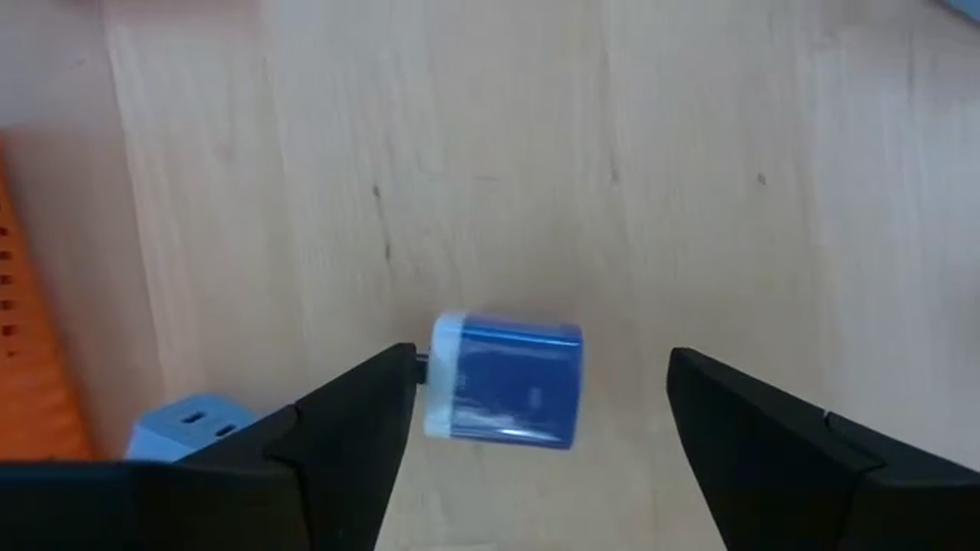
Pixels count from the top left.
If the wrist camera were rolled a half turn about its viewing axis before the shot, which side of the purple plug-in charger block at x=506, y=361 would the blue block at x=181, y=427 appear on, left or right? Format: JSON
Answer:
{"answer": "right"}
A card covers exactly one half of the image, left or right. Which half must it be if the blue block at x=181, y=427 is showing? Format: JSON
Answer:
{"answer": "right"}
